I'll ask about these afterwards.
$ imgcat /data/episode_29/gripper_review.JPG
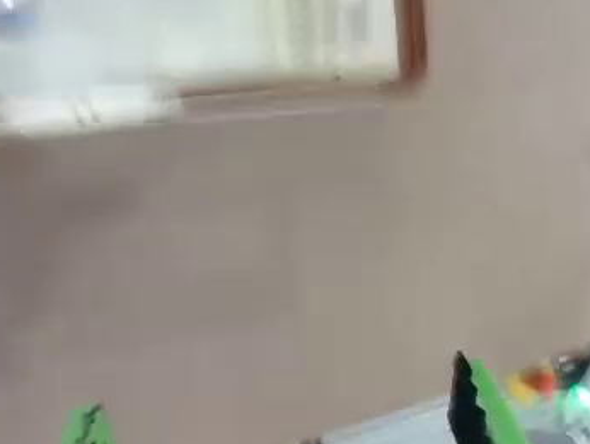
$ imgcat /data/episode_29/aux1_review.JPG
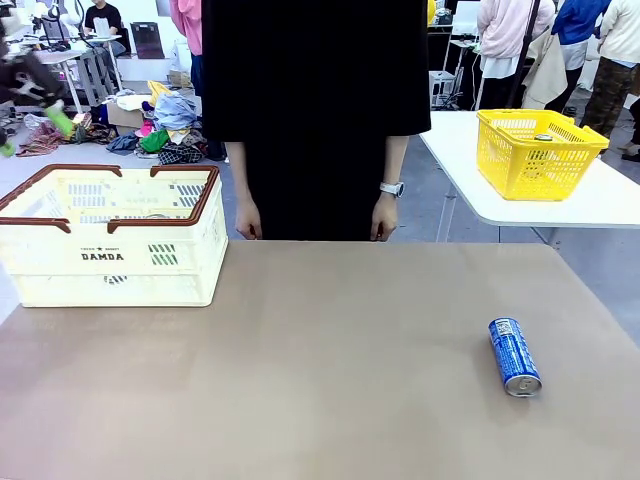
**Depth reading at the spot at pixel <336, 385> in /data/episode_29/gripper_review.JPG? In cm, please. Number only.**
60.3

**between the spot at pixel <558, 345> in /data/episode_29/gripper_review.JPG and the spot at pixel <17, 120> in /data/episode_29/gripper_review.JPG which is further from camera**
spot at pixel <558, 345> in /data/episode_29/gripper_review.JPG

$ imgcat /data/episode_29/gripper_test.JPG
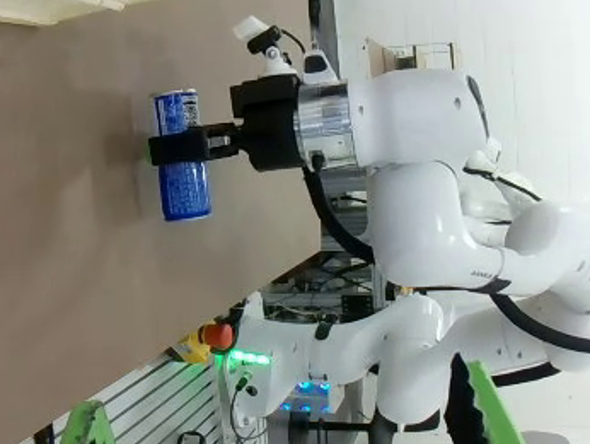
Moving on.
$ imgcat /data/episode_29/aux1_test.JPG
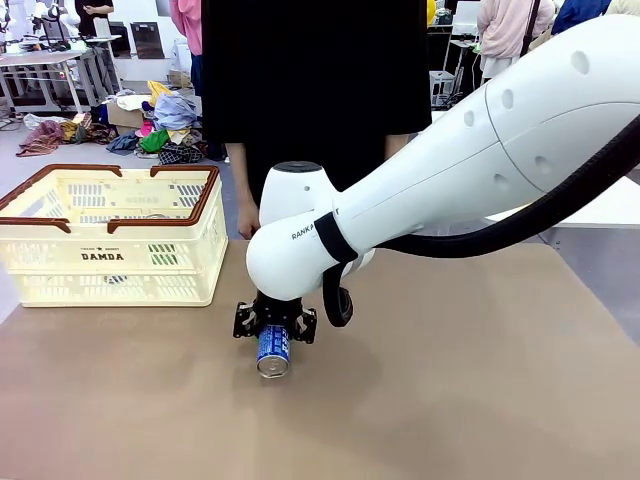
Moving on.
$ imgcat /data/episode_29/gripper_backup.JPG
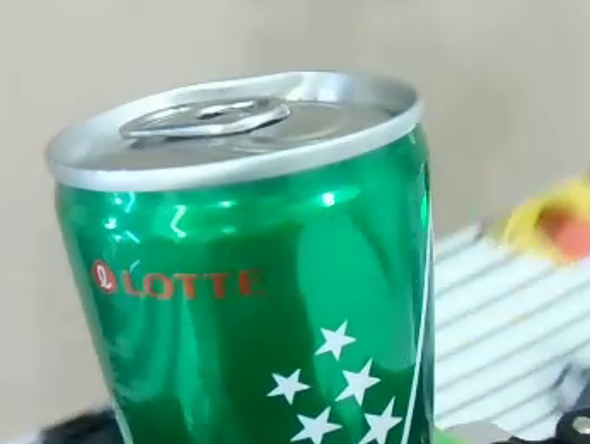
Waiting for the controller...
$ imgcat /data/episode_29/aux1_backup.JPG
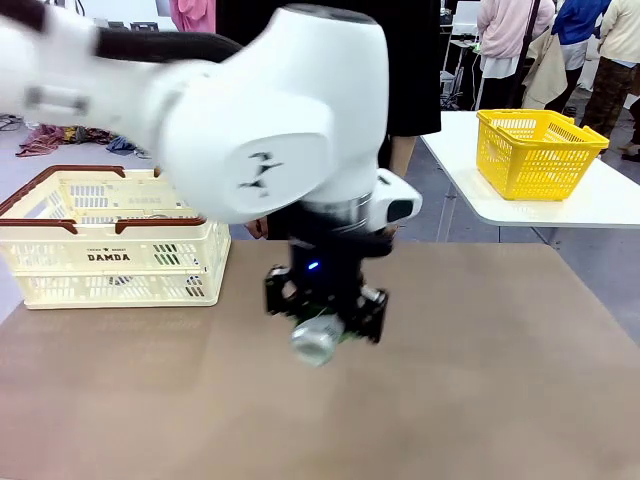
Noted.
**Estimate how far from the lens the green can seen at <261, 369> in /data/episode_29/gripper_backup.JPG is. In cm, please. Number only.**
8.5

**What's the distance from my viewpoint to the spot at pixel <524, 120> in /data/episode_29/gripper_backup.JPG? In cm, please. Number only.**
34.4

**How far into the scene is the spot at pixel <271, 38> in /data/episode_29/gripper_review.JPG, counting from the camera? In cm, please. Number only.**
50.7

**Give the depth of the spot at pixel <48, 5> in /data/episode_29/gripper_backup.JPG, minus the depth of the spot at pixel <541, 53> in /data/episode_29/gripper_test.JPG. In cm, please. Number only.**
-377.1

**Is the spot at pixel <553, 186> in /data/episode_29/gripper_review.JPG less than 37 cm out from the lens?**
no

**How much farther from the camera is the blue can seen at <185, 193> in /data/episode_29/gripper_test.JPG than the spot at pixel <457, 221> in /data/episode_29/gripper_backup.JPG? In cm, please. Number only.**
26.7

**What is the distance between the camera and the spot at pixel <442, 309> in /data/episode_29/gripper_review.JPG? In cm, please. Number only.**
64.5

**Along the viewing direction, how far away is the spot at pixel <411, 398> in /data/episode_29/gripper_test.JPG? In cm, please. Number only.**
101.9

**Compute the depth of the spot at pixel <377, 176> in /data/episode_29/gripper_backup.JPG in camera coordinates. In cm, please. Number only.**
8.4

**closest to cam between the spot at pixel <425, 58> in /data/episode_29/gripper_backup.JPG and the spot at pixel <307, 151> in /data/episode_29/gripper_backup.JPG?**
spot at pixel <307, 151> in /data/episode_29/gripper_backup.JPG

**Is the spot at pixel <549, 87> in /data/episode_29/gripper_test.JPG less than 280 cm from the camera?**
no

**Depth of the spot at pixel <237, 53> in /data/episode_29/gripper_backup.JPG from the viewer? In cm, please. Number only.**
32.4

